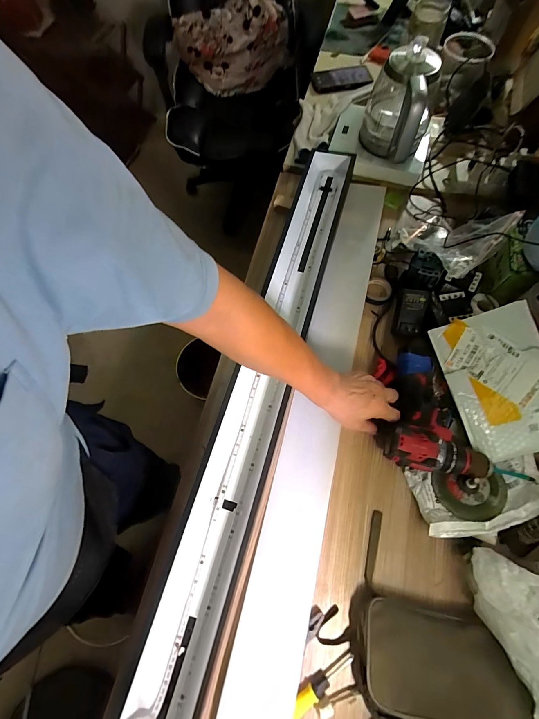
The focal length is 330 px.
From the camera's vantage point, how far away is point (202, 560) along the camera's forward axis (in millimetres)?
482

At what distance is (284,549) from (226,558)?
0.09 m

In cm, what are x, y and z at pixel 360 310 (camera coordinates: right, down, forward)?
(16.5, -8.8, 59.1)

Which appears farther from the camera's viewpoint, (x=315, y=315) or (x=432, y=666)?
(x=315, y=315)

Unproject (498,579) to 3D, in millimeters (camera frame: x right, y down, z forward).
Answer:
(295, 283, 420)

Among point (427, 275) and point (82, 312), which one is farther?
point (427, 275)

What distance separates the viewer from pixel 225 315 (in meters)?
0.32

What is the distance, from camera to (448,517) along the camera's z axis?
49.5cm

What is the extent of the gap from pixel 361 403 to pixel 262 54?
157.7cm

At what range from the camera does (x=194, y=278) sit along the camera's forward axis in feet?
0.88

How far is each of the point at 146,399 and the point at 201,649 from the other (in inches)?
37.97

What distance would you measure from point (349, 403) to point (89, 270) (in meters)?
0.39

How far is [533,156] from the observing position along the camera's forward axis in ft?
2.27

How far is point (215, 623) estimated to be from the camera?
455 mm

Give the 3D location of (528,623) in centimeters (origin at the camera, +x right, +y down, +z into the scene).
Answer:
(31.2, 31.8, 39.4)

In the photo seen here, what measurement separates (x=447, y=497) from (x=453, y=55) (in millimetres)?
1035

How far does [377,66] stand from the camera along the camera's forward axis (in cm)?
92.9

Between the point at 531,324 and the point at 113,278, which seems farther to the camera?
the point at 531,324

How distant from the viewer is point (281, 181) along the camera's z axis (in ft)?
2.56

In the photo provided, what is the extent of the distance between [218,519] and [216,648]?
16.8 cm

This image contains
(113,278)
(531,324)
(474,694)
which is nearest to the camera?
(113,278)

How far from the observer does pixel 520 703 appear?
37.6cm

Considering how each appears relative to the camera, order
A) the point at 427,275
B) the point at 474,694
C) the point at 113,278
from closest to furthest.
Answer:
the point at 113,278
the point at 474,694
the point at 427,275
